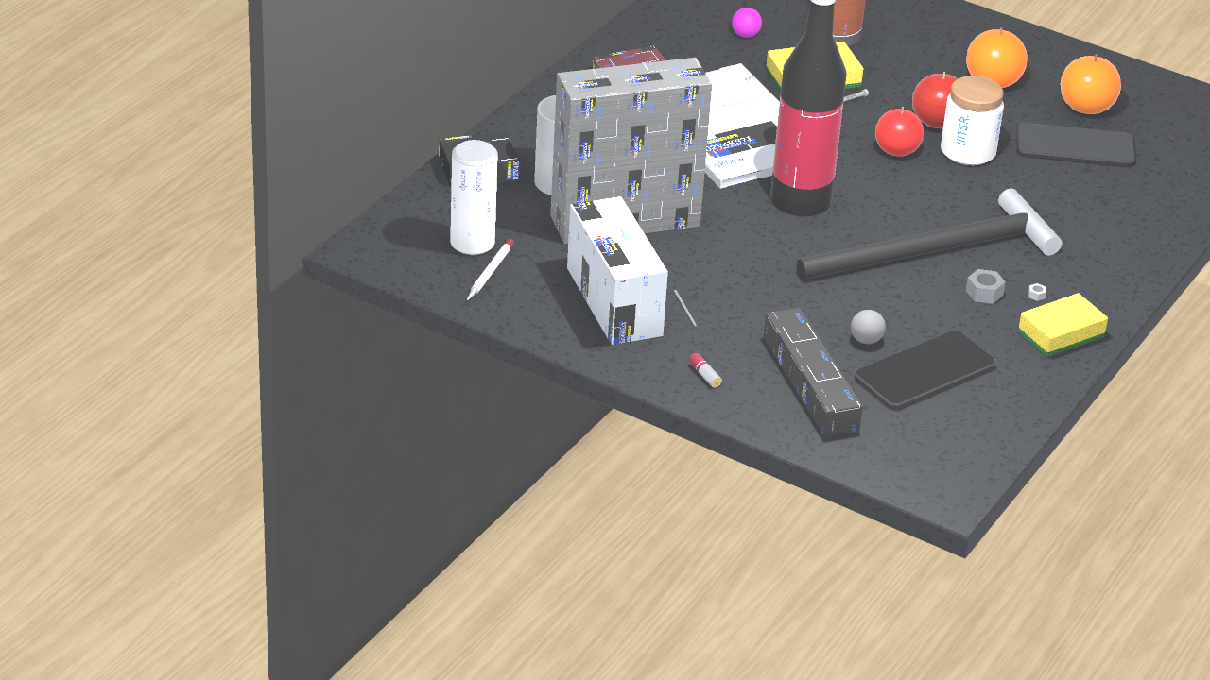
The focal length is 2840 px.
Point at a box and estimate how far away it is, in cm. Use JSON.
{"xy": [632, 142], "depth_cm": 334.0}
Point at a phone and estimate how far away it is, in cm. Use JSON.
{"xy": [1075, 144], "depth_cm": 361.8}
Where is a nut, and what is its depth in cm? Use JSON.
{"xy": [985, 286], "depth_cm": 333.9}
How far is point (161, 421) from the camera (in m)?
4.35
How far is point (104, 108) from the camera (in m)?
5.04
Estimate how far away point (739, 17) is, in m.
3.78
